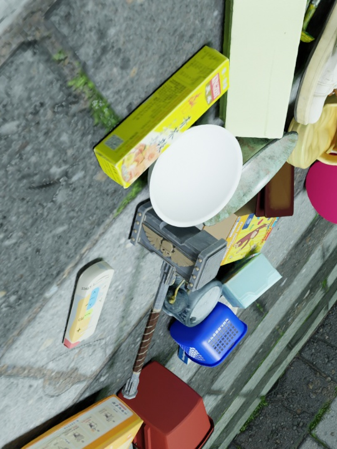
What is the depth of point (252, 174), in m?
0.674
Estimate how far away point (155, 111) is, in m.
0.502
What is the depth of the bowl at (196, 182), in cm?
58.5
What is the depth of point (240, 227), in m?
0.812
